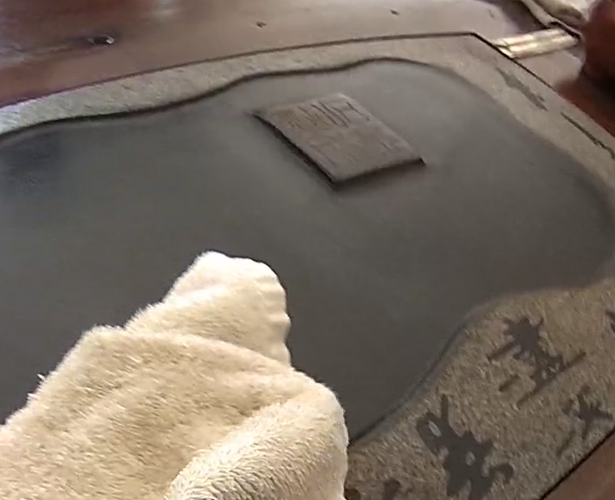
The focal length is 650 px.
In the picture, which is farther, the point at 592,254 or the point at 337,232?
the point at 592,254

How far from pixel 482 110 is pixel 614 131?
18.4cm

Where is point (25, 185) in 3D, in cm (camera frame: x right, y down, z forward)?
(-16.6, -4.3, 36.1)

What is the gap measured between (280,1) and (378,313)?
0.422m

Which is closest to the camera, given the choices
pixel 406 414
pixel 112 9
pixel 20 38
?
pixel 406 414

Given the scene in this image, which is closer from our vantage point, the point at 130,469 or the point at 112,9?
the point at 130,469

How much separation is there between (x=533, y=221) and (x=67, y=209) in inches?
12.54

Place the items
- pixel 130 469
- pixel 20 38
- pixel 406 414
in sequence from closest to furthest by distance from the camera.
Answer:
pixel 130 469, pixel 406 414, pixel 20 38

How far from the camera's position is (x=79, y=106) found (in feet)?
1.417

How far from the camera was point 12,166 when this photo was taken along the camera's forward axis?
0.373 m

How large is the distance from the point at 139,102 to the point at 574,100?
46.6cm

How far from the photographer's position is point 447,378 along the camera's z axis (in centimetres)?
32.2

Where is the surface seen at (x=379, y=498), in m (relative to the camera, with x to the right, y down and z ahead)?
(0.033, 0.104, 0.261)

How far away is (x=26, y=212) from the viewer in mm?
345

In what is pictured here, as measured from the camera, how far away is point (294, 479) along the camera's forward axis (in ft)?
0.525

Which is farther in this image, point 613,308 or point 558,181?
point 558,181

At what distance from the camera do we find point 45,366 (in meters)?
0.273

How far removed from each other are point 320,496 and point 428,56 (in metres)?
0.543

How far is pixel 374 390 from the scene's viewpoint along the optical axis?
0.308m

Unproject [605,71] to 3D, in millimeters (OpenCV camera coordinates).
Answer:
(360, -223, 699)

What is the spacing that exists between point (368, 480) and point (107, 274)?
0.167m

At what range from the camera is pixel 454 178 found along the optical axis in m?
0.469

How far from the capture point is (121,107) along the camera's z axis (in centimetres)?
44.0
